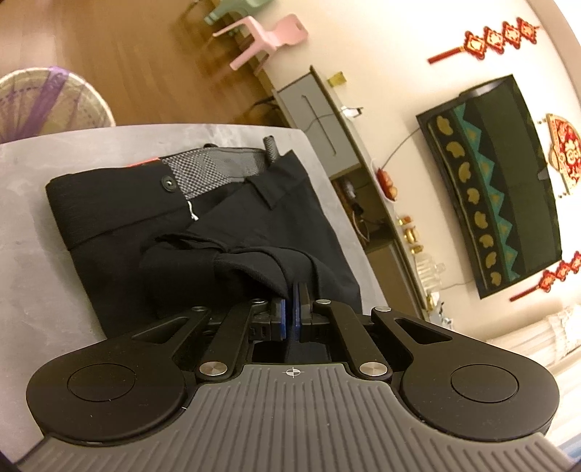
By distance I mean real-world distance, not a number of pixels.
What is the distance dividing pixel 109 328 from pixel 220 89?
152.6 centimetres

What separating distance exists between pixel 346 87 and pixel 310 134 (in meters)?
0.531

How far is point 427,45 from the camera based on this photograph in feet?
4.636

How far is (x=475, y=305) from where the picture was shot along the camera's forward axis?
1832mm

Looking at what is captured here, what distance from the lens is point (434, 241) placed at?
1.822 metres

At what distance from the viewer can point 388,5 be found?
138.8cm

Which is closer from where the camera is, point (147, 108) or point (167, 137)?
point (167, 137)

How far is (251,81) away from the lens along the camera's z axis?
1.749 m

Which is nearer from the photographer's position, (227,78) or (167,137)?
(167,137)

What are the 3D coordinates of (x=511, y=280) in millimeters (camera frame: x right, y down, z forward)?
(1642, 386, 1575)

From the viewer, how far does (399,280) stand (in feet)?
5.317

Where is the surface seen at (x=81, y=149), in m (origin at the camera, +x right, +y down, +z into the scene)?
(-0.167, -0.062, 0.158)

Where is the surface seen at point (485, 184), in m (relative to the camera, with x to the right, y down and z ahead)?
(1.263, -0.296, 1.480)

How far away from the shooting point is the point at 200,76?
48.72 inches

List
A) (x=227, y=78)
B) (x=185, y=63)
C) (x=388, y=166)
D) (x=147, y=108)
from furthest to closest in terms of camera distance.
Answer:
(x=388, y=166)
(x=227, y=78)
(x=185, y=63)
(x=147, y=108)

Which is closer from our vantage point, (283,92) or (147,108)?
(147,108)

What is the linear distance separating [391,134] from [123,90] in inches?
63.16

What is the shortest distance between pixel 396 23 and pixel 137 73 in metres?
1.694

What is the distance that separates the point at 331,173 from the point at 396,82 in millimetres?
825

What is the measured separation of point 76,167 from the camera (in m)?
0.151

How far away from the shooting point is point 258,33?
148.5 centimetres

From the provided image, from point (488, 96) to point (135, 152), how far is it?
6.399 feet

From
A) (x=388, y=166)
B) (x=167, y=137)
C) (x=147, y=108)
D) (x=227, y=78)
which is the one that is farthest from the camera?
(x=388, y=166)
